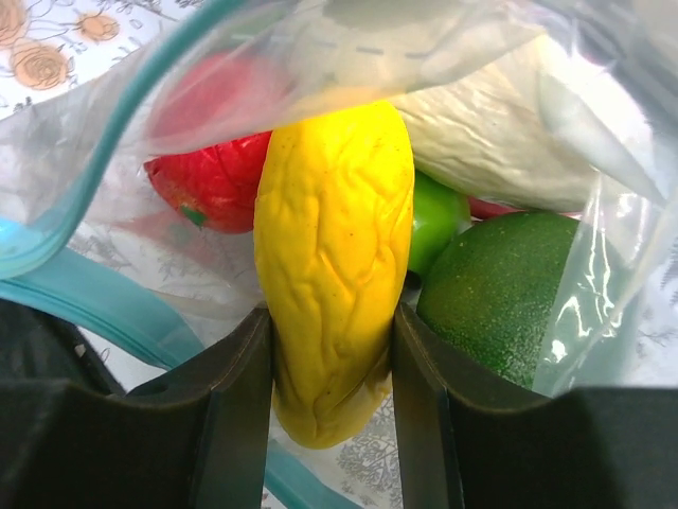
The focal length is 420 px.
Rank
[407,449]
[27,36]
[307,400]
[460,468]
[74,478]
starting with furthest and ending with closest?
[27,36]
[307,400]
[407,449]
[460,468]
[74,478]

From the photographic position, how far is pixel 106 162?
0.734 feet

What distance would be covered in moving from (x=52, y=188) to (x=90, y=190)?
0.076ft

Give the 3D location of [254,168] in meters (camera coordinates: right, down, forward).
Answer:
(-0.034, -0.037, 0.167)

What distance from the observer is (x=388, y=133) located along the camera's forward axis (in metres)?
0.12

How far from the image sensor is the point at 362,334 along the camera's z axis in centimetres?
12.0

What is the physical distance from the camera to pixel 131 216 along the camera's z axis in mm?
218

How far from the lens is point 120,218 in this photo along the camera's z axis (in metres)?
0.22

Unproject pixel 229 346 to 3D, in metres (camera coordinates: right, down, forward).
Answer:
(-0.026, 0.021, 0.100)

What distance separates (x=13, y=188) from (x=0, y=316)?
0.213 feet

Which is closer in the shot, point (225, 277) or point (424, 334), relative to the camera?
point (424, 334)

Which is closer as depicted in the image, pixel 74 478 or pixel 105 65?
pixel 74 478

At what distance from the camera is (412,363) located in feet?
0.31

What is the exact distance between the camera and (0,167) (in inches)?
8.24

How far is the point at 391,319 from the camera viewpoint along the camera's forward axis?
0.421 ft

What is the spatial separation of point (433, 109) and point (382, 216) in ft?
0.22

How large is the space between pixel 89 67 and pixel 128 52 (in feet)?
0.07

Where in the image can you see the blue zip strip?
[106, 318]
